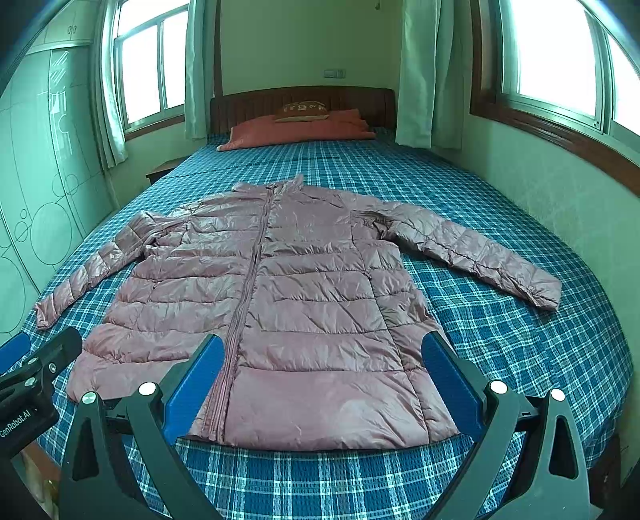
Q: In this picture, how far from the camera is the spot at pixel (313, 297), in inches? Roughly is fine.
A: 13 in
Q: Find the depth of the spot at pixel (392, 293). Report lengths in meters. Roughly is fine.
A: 0.34 m
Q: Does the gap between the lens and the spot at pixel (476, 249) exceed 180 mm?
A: Yes
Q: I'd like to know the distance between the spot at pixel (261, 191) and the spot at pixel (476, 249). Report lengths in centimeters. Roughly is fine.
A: 57 cm
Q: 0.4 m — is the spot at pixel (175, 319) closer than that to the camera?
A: Yes
